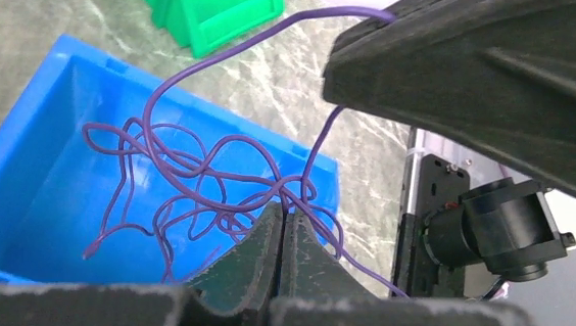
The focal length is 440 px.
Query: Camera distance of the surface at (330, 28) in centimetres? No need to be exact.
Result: 53
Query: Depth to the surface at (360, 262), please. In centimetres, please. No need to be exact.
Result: 44
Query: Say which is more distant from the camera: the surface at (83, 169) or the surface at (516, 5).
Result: surface at (83, 169)
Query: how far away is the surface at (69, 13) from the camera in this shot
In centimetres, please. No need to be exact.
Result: 40
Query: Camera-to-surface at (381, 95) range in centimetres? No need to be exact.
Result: 10
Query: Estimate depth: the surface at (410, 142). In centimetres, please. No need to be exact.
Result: 53
